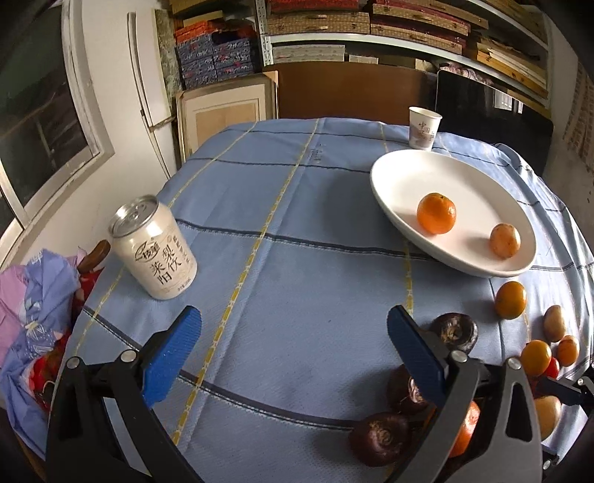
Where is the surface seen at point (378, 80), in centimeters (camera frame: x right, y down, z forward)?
(44.4, -86.2, 90.4)

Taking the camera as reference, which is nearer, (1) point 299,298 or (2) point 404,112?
(1) point 299,298

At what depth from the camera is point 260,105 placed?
3.480 ft

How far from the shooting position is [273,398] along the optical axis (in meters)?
0.14

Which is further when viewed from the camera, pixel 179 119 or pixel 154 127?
pixel 179 119

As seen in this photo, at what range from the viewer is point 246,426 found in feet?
0.41

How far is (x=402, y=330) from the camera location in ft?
0.30

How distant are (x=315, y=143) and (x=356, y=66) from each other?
90.2 centimetres

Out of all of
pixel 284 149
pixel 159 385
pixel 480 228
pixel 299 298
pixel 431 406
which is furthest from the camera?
pixel 284 149

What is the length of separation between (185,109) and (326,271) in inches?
55.73

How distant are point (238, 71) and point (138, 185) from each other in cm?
89.5

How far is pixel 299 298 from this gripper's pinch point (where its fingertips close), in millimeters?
67

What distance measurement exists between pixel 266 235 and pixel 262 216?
0.116 feet

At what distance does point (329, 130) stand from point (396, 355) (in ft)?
1.53

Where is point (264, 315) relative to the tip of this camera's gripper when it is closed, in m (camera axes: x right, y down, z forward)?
(-0.025, 0.025, 0.057)

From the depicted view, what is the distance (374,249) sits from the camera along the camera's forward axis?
0.743 feet

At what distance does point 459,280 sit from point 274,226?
0.703 feet

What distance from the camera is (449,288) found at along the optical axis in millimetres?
184

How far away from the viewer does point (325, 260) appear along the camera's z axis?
22.3cm

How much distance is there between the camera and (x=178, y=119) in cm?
114.3

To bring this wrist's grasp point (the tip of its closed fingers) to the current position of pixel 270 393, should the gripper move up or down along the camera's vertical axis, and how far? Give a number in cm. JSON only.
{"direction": "down", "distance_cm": 7.4}

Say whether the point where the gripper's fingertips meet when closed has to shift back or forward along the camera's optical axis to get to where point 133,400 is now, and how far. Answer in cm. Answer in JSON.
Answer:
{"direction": "back", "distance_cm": 8.7}

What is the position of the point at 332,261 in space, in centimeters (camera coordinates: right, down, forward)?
(3.8, 1.6, 22.1)

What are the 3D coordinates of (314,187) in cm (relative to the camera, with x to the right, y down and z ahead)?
(2.8, -8.0, 31.0)

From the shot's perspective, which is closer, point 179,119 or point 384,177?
point 384,177

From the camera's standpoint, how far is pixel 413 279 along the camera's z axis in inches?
7.75

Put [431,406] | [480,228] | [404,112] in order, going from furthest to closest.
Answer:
[404,112] > [480,228] > [431,406]
